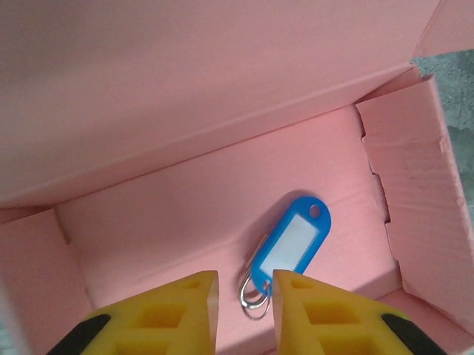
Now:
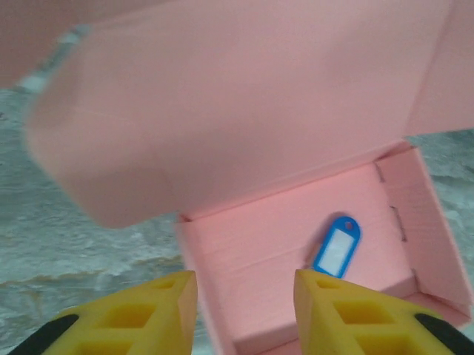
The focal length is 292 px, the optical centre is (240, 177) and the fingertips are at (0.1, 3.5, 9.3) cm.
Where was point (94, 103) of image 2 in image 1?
out of view
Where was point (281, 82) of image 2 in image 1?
out of view
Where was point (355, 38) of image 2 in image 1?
out of view
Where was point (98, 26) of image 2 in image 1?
out of view
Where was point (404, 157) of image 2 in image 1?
[408, 96]
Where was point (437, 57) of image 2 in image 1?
out of view
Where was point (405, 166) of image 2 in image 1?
[407, 112]
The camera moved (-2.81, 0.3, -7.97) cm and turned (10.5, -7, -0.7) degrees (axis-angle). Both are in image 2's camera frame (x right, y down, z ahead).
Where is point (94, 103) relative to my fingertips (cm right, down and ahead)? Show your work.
Match in image 1: out of view, so can't triangulate
Depth by eye ≈ 10.1 cm
Right of the camera = (x − centre x) × depth ÷ focal length = (94 − 240) × 10.1 ÷ 292 = -5.0 cm
Down from the camera = (y − centre y) × depth ÷ focal length = (103 − 177) × 10.1 ÷ 292 = -2.6 cm
Offset = (right, down, depth) − fingertips = (-5.0, -2.6, 10.1) − (0.1, 3.5, 9.3) = (-5.1, -6.1, 0.8) cm
Would closing now pinch that exact spot? no
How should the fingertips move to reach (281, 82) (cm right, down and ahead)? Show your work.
Match in image 1: out of view, so can't triangulate
Depth by eye ≈ 12.1 cm
Right of the camera = (x − centre x) × depth ÷ focal length = (281 − 240) × 12.1 ÷ 292 = 1.7 cm
Down from the camera = (y − centre y) × depth ÷ focal length = (82 − 177) × 12.1 ÷ 292 = -3.9 cm
Offset = (right, down, depth) − fingertips = (1.7, -3.9, 12.1) − (0.1, 3.5, 9.3) = (1.6, -7.4, 2.8) cm
Would closing now pinch that exact spot? no
